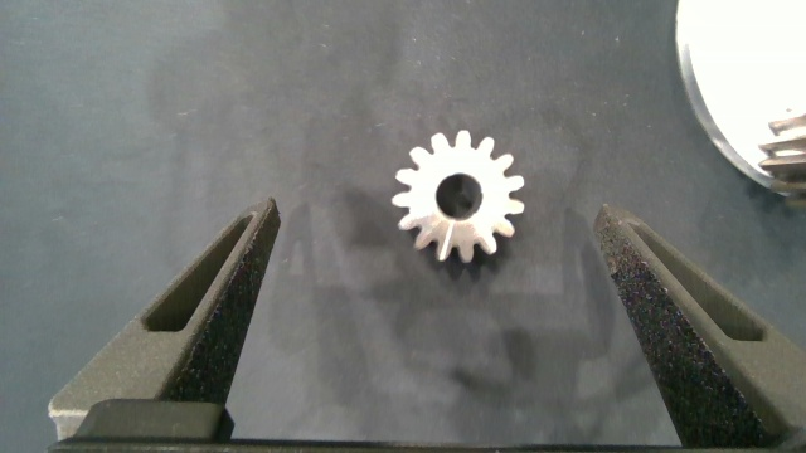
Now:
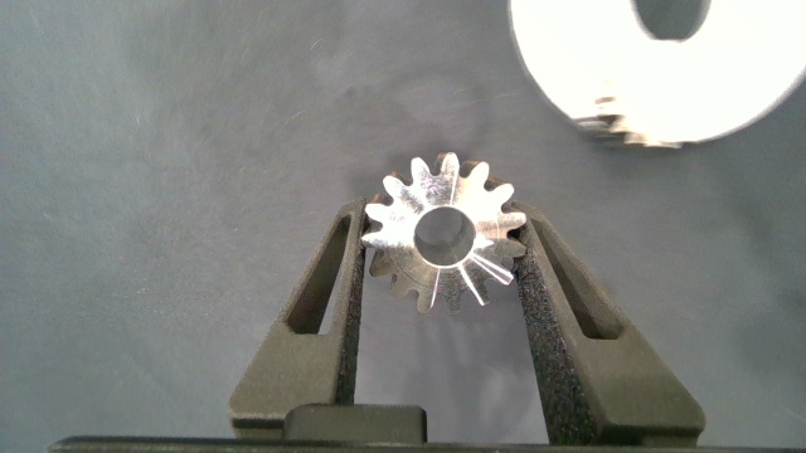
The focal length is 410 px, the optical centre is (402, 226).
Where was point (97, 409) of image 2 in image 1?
out of view
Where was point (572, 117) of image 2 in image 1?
[739, 163]
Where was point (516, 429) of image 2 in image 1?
out of view
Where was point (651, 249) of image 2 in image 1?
out of view
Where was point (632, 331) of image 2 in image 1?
on the gripper
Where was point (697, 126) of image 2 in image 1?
out of view
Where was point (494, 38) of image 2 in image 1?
[647, 53]
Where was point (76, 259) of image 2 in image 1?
[86, 275]
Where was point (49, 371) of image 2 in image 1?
[33, 411]
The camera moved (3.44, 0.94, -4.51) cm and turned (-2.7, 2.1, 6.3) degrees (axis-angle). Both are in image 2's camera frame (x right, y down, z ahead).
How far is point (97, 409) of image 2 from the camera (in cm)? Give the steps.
Same point in image 1: out of view, so can't triangulate
Estimated depth ~ 21.6 cm
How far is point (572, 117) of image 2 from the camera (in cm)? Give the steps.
Same point in image 1: (739, 163)
Lens distortion: small
Without the rotation = (739, 163) rotated by (2.7, -2.1, -6.3) degrees = (708, 110)
Disparity in x = 708 - 572 = 136 px
Pixels from centre = 708 - 402 = 306 px
Depth = (focal length * move right - pixels from centre * move ahead) / disparity = (410 * 3.44 - 306 * (-4.51)) / 136 = (1410.4 - (-1380.06)) / 136 = 2790.46 / 136 = 20.5 cm
